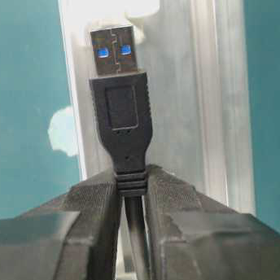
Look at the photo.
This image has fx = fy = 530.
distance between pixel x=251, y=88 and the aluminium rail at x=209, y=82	31mm
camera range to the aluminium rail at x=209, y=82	189mm
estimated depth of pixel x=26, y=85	196mm
